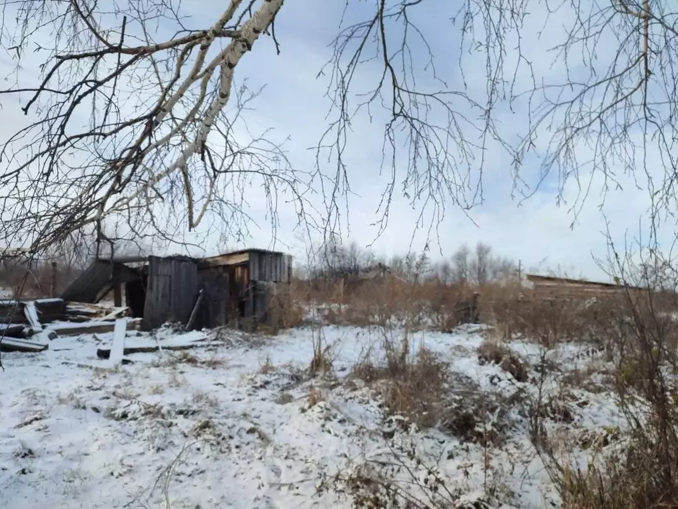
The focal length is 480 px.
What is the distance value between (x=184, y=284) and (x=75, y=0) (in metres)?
10.4

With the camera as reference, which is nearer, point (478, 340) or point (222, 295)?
point (478, 340)

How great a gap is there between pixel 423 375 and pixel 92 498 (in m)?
3.60

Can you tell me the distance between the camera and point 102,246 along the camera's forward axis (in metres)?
2.76

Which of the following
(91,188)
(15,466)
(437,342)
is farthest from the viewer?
(437,342)

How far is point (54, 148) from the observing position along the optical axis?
2314 mm

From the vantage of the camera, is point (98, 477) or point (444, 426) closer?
point (98, 477)

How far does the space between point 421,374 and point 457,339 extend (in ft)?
16.3

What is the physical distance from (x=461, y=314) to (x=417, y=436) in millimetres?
8989

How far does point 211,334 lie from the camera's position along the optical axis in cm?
1040

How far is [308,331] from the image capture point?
39.1ft

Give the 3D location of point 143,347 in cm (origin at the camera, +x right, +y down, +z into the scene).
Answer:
(-349, 166, 851)

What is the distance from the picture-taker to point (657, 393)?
2841mm

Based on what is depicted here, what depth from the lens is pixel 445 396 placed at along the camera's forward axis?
532cm

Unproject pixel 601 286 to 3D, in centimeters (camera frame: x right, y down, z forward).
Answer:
(560, 68, 1020)

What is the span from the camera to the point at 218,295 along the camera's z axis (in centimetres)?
1226

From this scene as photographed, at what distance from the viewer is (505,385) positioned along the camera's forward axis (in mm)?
6233

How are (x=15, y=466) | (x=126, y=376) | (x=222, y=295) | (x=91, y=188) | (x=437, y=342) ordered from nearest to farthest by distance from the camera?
(x=91, y=188)
(x=15, y=466)
(x=126, y=376)
(x=437, y=342)
(x=222, y=295)

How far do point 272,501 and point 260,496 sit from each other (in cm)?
12

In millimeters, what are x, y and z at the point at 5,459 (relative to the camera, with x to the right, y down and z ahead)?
(-2799, 1720, 4006)

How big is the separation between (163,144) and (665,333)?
3.45 meters

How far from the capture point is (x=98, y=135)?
245 cm
